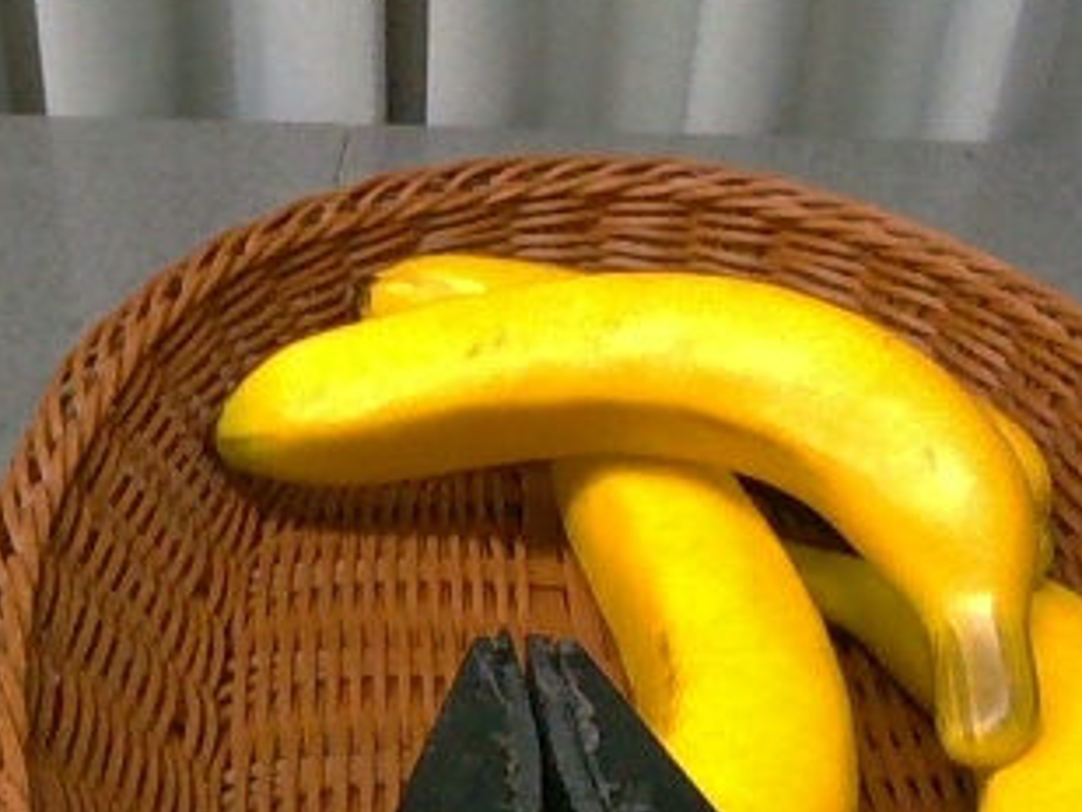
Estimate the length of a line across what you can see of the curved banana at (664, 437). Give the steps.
Actual size: about 15.2 cm
Edges: (371, 319), (1030, 586)
Apparent size = sqrt((1030 - 371)^2 + (586 - 319)^2) = 711 px
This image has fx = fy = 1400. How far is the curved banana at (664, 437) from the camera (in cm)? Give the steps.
Distance from the camera = focal length * actual size / apparent size = 1400 * 15.2 / 711 = 29.9 cm
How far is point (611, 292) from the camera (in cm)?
31.7
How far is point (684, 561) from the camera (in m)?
0.294
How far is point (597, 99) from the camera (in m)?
0.648
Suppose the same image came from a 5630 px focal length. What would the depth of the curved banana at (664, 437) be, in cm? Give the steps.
Distance from the camera = focal length * actual size / apparent size = 5630 * 15.2 / 711 = 120.4 cm
